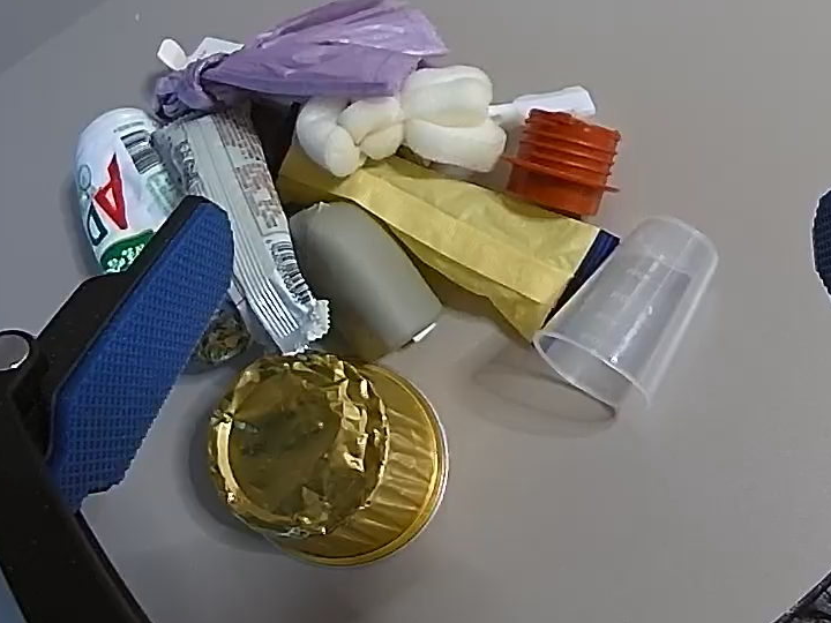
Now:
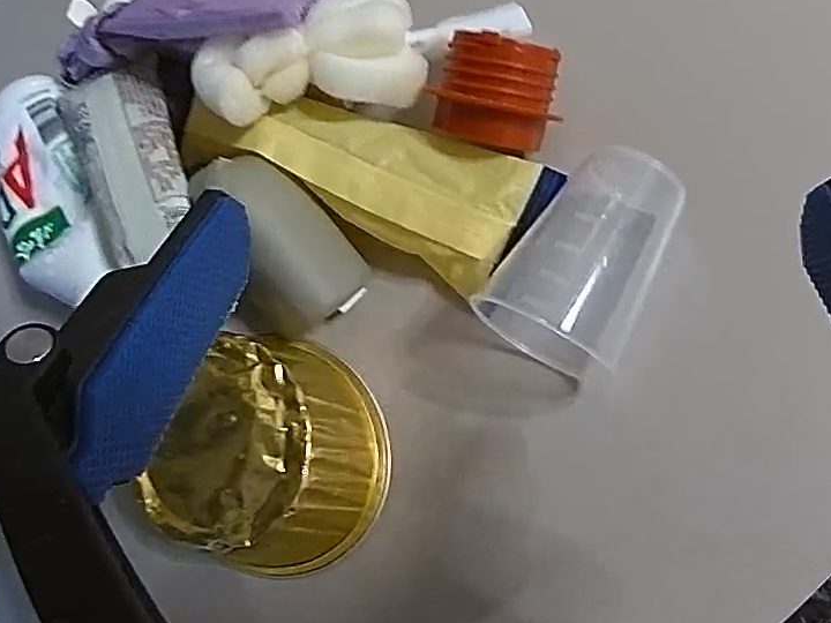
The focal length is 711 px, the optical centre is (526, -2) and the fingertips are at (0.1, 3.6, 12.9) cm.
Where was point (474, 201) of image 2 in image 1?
[540, 254]
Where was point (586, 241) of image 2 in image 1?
[634, 292]
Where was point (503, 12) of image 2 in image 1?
[571, 94]
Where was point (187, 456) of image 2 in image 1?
[271, 454]
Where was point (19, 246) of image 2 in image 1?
[109, 262]
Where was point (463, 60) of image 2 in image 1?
[537, 135]
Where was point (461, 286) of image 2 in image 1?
[522, 326]
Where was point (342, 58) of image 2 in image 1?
[433, 125]
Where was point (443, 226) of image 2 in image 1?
[512, 273]
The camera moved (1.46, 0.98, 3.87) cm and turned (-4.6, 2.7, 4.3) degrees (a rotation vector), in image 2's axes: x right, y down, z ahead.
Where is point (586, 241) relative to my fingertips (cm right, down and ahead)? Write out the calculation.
In image 1: (634, 292)
Lens distortion: too large to triangulate
Depth by eye ≈ 17.2 cm
Right of the camera ≈ 1.5 cm
Down from the camera ≈ 6.1 cm
From the fingertips = (right, down, depth) - fingertips = (1.5, 6.1, 17.2) - (0.1, 3.6, 12.9) = (1.4, 2.5, 4.3) cm
If I closed now, would that point be between the fingertips? no
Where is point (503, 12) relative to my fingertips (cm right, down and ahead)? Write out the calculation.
In image 1: (571, 94)
Lens distortion: small
Without the rotation = (571, 94) rotated by (4.6, -2.7, -4.3) degrees = (542, 34)
Disparity in x = 542 - 503 = 39 px
Pixels from centre = 542 - 526 = 16 px
Depth = (focal length · move right - pixels from centre · move ahead) / disparity = (711 · 1.46 - 16 · 3.87) / 39 = (1038.06 - 61.92) / 39 = 976.14 / 39 = 25.0 cm
Right of the camera = (x - centre x) · depth / focal length = (503 - 526) · 25.0 / 711 = -0.8 cm
Down from the camera = (y - centre y) · depth / focal length = (12 - (-2)) · 25.0 / 711 = 0.5 cm
From the fingertips = (right, down, depth) - fingertips = (-0.8, 0.5, 25.0) - (0.1, 3.6, 12.9) = (-0.9, -3.1, 12.1) cm
If I closed now, would that point be between the fingertips? no
